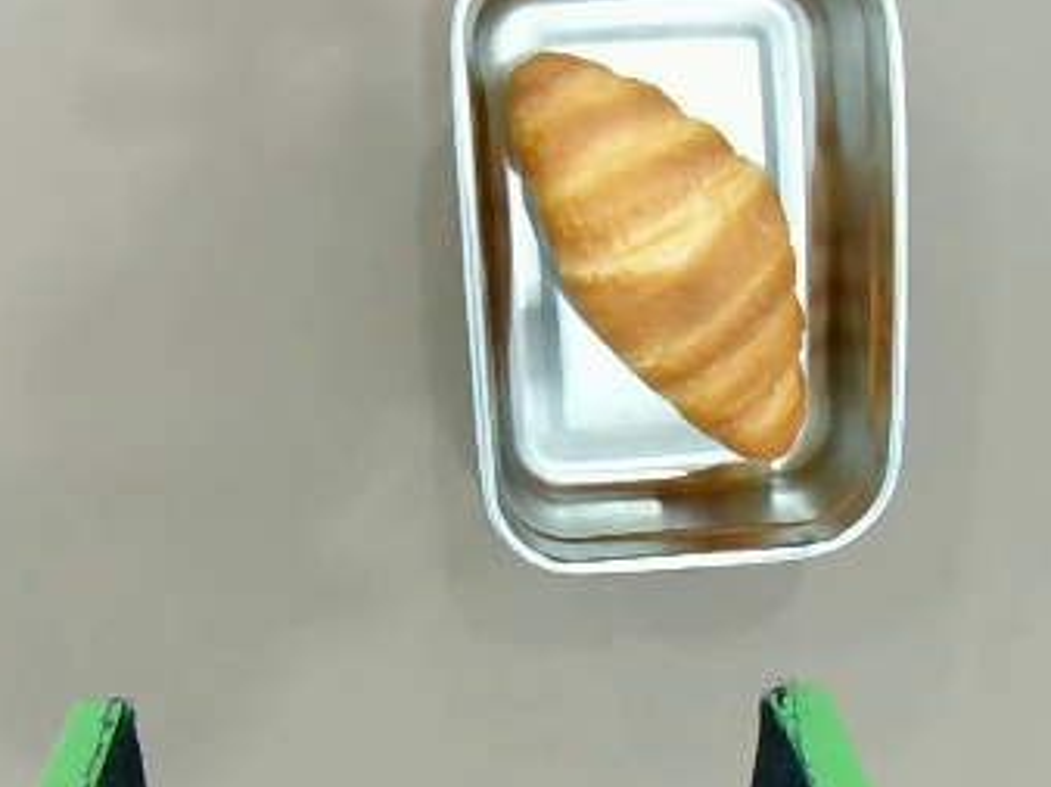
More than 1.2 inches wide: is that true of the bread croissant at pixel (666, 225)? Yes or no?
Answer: Yes
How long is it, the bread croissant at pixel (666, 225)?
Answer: Around 5.0 inches long.
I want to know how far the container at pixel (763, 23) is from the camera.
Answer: Close to 13.2 inches.
